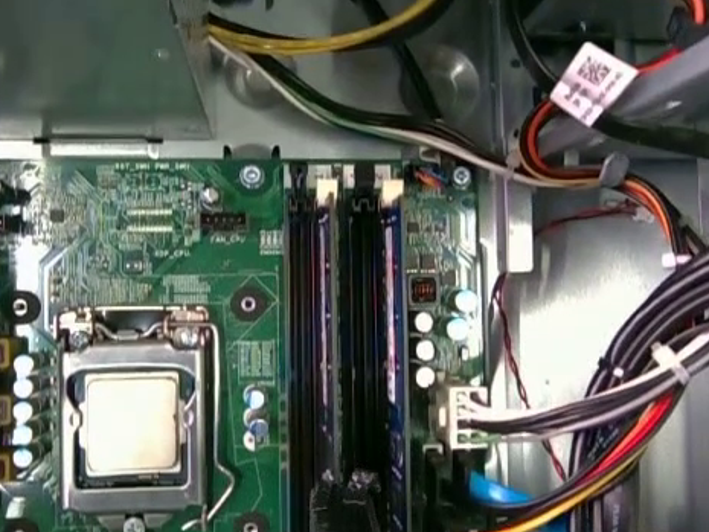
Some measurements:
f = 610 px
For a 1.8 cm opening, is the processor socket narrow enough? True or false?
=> false
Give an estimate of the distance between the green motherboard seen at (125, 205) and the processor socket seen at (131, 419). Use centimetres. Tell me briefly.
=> Roughly 7.1 cm in a straight line.
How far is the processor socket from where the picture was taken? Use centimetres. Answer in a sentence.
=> The camera is 19.4 cm from the processor socket.
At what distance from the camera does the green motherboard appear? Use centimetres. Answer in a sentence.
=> It's roughly 20.3 cm from the lens.
